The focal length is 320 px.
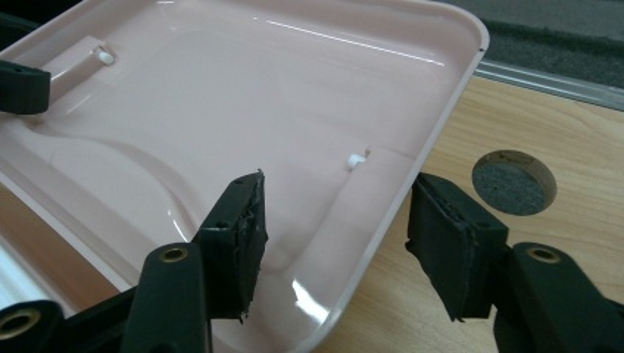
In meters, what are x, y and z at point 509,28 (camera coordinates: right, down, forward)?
(0.687, -0.513, 1.092)

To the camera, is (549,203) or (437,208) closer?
(437,208)

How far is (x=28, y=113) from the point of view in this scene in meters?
0.16

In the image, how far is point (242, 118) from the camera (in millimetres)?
166

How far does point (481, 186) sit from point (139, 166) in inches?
8.15

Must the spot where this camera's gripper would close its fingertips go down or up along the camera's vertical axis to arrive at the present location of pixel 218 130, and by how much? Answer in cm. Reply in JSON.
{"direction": "up", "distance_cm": 3.2}

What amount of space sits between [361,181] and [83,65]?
17.6 cm

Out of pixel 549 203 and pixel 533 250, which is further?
pixel 549 203

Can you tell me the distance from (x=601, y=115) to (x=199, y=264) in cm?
28.4

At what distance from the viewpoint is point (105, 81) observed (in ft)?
0.61

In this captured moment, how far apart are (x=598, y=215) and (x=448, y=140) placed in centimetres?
9.7

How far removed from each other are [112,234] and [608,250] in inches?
9.96

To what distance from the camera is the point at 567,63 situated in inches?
38.33

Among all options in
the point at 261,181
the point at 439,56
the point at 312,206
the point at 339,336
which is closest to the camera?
the point at 261,181

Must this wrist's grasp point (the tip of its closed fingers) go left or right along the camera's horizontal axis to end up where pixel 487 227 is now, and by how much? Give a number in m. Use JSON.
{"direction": "right", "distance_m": 0.030}

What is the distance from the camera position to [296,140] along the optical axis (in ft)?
0.50

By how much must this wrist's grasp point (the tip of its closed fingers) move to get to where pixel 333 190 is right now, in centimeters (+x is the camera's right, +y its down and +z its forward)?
(0.0, -0.3, 1.8)

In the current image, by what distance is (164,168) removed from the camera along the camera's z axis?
0.496 feet

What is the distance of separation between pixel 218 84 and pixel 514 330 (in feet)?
0.55

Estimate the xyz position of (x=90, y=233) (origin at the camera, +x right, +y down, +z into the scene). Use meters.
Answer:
(-0.088, 0.022, 0.126)

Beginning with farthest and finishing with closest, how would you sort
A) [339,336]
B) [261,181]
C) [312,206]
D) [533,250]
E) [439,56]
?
[339,336], [439,56], [312,206], [261,181], [533,250]

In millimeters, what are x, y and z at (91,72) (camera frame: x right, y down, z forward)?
(-130, -62, 189)

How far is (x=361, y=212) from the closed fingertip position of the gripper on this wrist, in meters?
0.01

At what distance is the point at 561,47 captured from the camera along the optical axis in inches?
39.77

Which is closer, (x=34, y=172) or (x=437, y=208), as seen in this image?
(x=437, y=208)

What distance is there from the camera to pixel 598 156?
20.8 cm

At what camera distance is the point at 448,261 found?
7.8 cm
